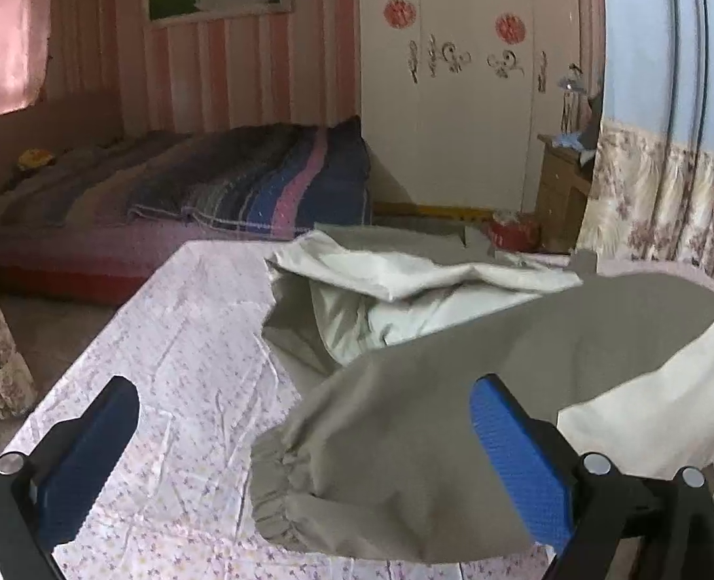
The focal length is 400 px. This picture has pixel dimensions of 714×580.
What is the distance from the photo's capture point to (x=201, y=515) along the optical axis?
0.820 feet

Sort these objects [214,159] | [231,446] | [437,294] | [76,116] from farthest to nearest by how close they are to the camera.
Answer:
[76,116], [214,159], [437,294], [231,446]

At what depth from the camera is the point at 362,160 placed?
2.147 meters

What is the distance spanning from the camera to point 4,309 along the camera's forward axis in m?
1.545

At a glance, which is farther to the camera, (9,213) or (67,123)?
(67,123)

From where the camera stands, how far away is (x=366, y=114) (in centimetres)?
254.3

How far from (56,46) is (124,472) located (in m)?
3.374

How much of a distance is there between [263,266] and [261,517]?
1.384 ft

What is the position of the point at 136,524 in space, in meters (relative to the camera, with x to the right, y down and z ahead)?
(-0.155, 0.178, 0.230)

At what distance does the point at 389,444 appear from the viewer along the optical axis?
0.222 meters

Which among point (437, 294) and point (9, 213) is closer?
point (437, 294)

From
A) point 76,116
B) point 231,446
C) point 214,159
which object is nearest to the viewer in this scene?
point 231,446

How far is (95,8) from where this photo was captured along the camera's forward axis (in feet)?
7.567

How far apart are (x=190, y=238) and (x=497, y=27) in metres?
2.357

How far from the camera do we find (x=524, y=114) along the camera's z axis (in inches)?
97.27

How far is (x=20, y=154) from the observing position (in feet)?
6.178

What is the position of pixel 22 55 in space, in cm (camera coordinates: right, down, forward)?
(-224.2, -161.5, 169.8)

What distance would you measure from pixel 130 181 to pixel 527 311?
6.394 feet

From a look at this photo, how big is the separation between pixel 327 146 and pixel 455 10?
1307 mm

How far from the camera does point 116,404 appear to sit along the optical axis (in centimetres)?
8.3

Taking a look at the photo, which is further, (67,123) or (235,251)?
(67,123)

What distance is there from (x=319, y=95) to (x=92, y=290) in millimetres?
2294

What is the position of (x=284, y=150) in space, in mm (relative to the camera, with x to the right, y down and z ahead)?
(-412, -816, 2240)
